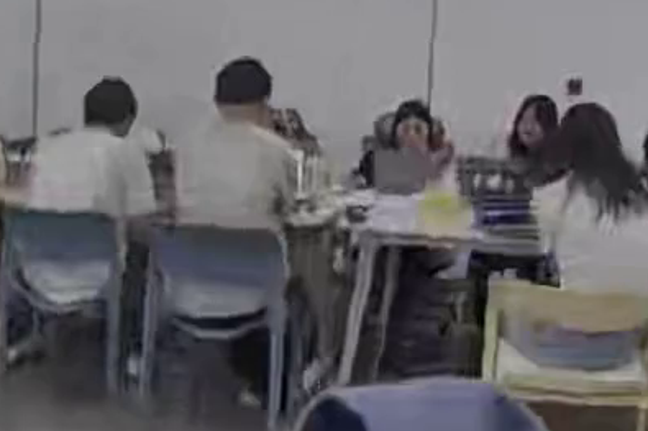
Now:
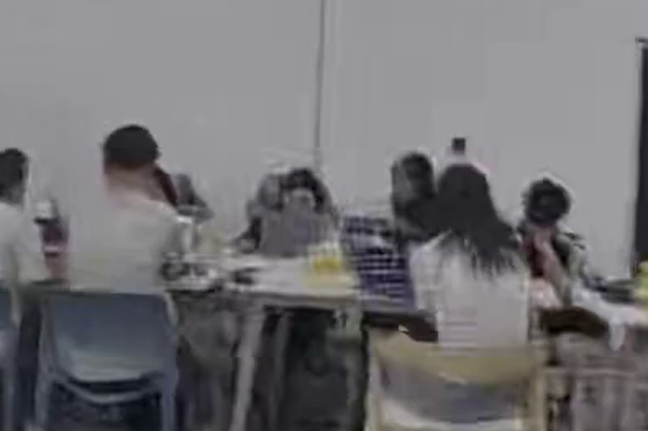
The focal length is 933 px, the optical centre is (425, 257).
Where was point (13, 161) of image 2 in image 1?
[122, 94]
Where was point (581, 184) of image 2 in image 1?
out of view
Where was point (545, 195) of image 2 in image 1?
out of view
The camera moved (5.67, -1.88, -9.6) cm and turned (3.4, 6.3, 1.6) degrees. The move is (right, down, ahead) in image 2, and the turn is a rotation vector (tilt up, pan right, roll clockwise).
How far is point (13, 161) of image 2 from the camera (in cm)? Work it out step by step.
Same point in image 1: (122, 94)
Lens distortion: too large to triangulate
Depth ≈ 333.8 cm
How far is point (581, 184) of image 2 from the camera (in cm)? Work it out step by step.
Same point in image 1: out of view, so can't triangulate
Depth ≈ 606.5 cm
